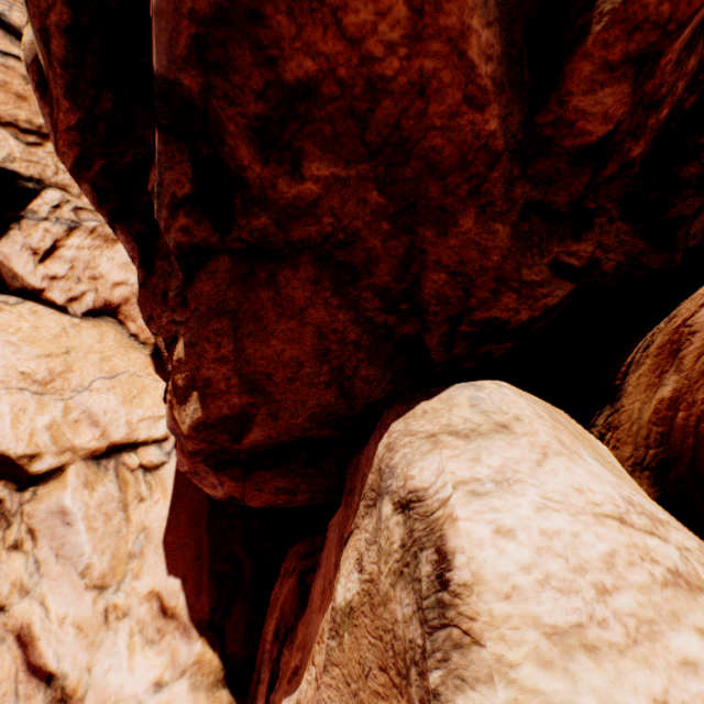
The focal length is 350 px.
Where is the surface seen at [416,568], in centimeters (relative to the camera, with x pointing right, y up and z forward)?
(34, -115, 187)

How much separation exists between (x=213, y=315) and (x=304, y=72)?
2.43m

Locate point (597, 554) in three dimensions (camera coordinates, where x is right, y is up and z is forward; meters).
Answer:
(1.11, -0.92, 1.59)

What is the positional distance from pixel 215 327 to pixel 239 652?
7742mm

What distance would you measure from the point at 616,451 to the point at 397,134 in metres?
3.44

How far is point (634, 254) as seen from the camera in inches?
187

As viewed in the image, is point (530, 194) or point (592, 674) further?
point (530, 194)

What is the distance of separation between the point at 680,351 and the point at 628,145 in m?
2.29

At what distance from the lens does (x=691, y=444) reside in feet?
8.09

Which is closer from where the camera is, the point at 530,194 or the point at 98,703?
the point at 530,194

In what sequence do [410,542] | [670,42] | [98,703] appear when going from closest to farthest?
[410,542] → [670,42] → [98,703]

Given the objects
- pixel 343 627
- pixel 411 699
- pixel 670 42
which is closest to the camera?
pixel 411 699

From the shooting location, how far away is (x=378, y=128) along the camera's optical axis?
113 inches

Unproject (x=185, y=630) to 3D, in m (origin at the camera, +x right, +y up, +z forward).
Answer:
(-3.59, -6.01, 7.58)

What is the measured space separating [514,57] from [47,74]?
619 centimetres

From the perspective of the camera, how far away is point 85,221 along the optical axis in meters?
15.3

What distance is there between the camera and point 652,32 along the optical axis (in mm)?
2766

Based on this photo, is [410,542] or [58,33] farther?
[58,33]

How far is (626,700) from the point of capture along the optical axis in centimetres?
120

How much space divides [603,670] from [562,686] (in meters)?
0.16

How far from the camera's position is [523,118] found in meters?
3.10

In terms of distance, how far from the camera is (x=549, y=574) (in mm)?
1490

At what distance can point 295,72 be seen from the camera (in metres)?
2.55
